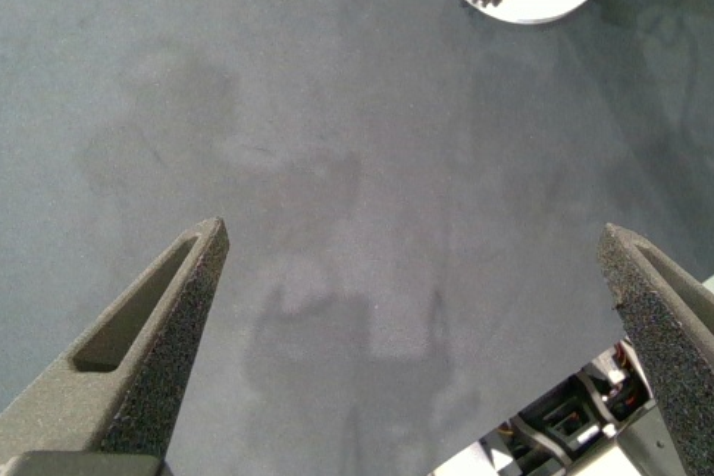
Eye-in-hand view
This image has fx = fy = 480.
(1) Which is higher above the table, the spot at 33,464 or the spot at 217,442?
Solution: the spot at 33,464
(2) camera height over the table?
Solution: 0.32 m
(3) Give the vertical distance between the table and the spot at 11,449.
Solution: 0.25 m
